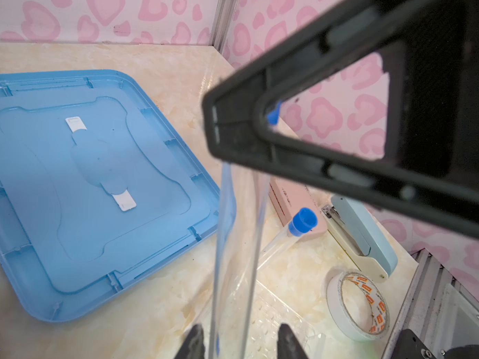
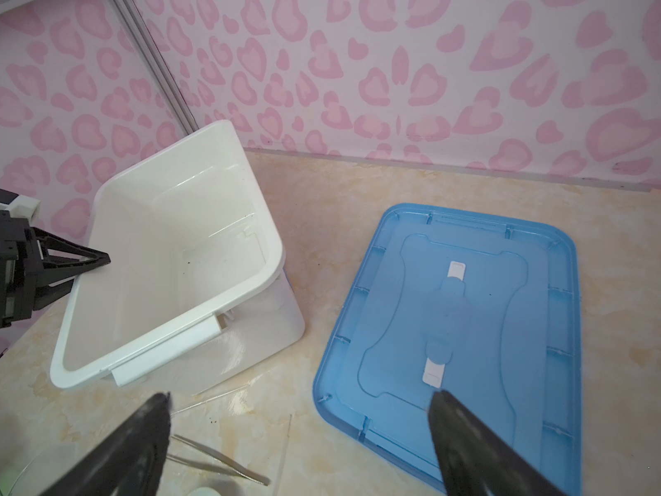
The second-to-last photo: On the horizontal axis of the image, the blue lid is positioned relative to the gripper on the left.
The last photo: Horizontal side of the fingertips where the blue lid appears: right
